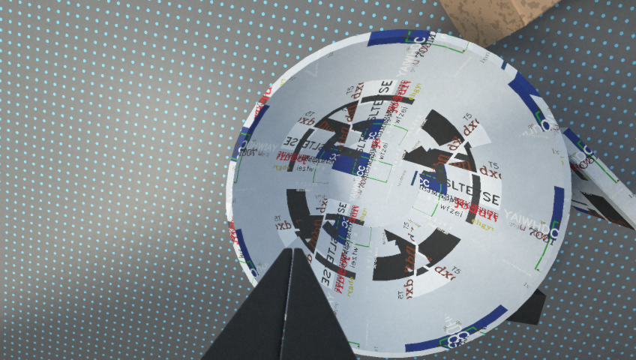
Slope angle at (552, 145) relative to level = 67°
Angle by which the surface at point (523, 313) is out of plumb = 90°
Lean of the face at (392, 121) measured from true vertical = 40°
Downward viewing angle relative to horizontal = 79°
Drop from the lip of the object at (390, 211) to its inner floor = 7.3 cm
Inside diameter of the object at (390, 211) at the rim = 17.4 cm
